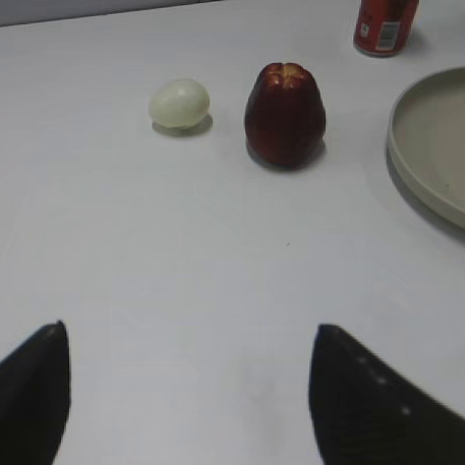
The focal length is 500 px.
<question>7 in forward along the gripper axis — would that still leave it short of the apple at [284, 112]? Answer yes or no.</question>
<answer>Yes</answer>
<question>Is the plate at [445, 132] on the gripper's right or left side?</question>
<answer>right</answer>
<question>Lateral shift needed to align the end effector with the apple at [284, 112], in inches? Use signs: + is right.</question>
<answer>3.1</answer>
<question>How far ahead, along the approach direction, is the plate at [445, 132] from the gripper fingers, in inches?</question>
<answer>12.9</answer>
